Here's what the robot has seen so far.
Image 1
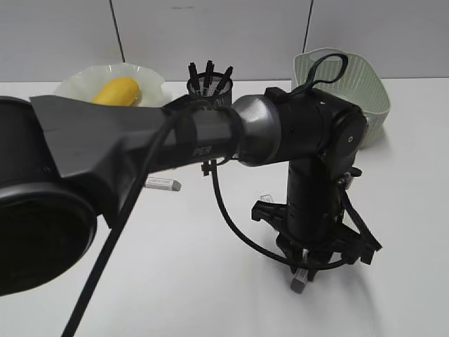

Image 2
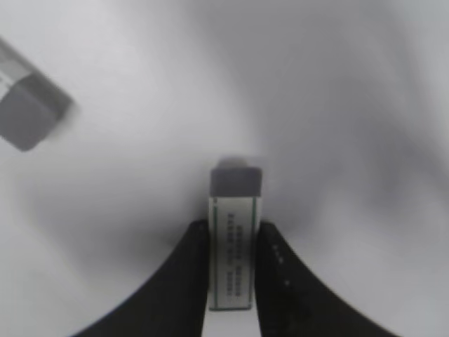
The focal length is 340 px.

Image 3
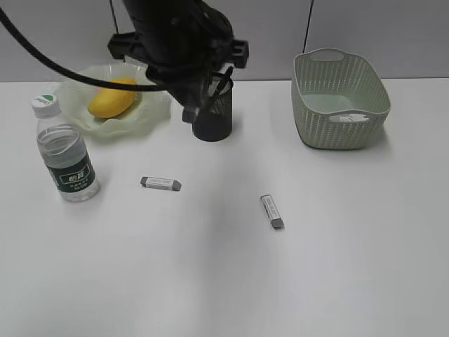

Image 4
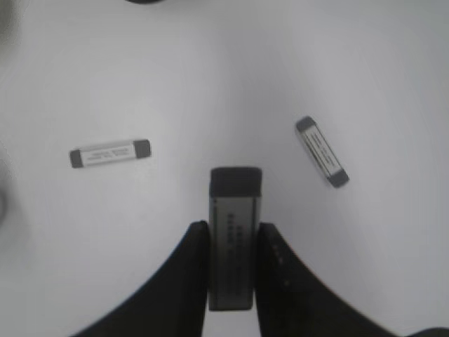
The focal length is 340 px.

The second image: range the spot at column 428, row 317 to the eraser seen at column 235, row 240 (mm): 103
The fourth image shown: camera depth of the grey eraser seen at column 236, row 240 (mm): 112
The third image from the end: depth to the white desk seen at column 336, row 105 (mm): 106
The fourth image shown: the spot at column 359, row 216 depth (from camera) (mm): 319
